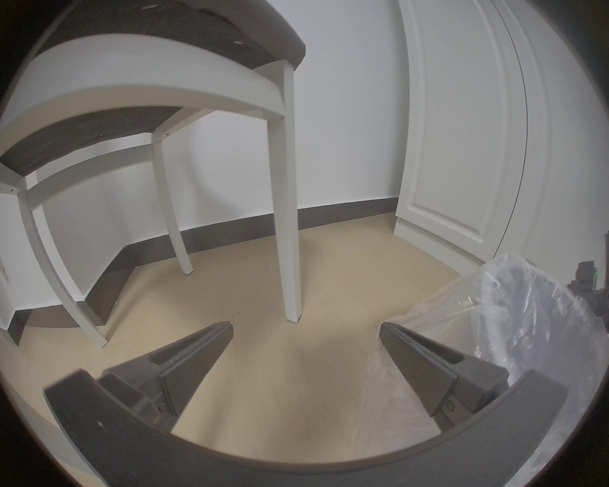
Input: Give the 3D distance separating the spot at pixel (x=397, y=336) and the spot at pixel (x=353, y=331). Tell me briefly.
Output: Straight line: 27.0 cm.
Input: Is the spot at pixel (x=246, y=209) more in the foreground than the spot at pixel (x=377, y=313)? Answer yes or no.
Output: no
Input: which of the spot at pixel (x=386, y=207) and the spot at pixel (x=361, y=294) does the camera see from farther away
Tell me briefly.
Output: Farther: the spot at pixel (x=386, y=207)
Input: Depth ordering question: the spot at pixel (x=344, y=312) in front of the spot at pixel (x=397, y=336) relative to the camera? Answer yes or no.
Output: no
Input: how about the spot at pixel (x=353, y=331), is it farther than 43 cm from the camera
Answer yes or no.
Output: no
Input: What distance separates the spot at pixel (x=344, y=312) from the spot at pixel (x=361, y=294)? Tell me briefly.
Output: Looks like 7.4 cm.
